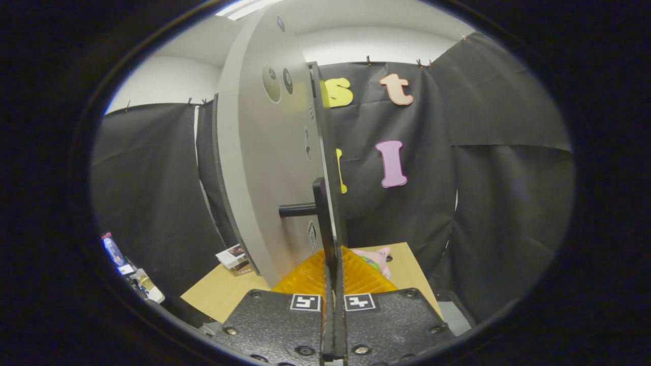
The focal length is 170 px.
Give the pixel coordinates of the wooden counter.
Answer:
(223,290)

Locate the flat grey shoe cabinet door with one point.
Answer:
[270,167]

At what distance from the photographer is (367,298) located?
2.31 inches

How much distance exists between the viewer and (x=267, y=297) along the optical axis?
58mm
